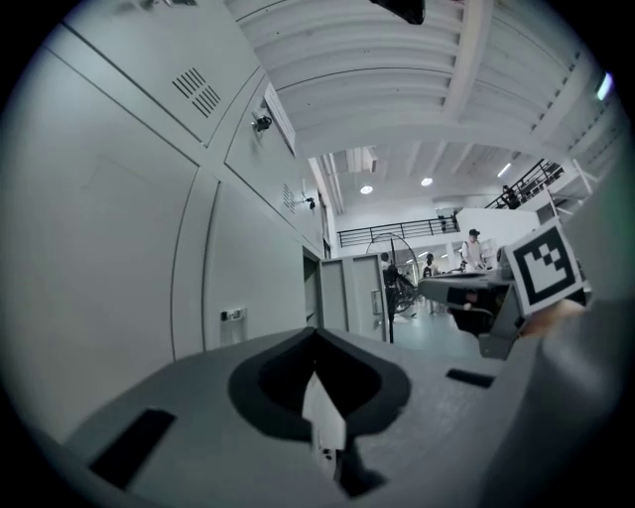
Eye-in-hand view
The real-world distance between the surface at (254, 211) and the surface at (411, 354) is approximately 22.8 cm.
The surface at (183, 231) has a depth from the camera of 10.7 cm.
The estimated distance from the surface at (300, 168) to the surface at (204, 290) is 51.3 cm.
The distance from the camera to the surface at (300, 168) exceeds that to the surface at (411, 354) by 43.6 cm.
The surface at (204, 290) is at a depth of 12.1 cm.
